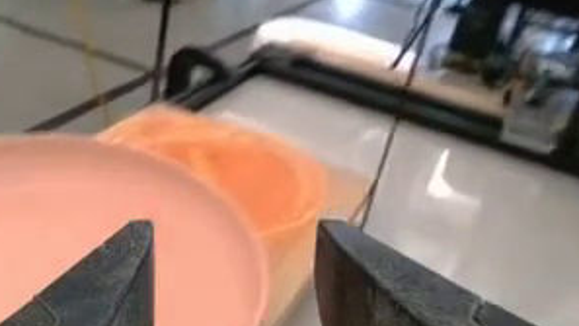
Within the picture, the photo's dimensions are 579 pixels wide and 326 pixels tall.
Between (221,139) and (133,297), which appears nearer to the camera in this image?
(133,297)

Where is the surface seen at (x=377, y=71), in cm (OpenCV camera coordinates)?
(10.7, -11.7, 83.2)

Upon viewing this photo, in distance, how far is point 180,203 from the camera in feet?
1.125

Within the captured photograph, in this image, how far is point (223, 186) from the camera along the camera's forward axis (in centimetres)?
44.9

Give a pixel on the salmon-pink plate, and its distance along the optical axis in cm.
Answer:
[22, 248], 30.4 cm

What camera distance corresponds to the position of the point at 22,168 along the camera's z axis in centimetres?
33.2

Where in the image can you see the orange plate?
[225,170]

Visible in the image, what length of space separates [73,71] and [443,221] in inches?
98.33

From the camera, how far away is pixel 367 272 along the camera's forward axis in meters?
0.085

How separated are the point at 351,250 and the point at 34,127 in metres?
2.359

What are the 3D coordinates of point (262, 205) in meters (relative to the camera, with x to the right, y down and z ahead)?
(-0.021, 0.029, 0.441)

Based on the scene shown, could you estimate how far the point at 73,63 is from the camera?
281.5 cm

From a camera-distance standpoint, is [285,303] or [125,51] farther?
[125,51]

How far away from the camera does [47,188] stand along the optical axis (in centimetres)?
33.5

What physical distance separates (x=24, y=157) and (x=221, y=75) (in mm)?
395

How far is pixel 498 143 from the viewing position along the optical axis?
71.8 centimetres

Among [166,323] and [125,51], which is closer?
[166,323]

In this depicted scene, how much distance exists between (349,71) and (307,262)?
45.8 centimetres

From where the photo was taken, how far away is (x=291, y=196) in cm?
45.9
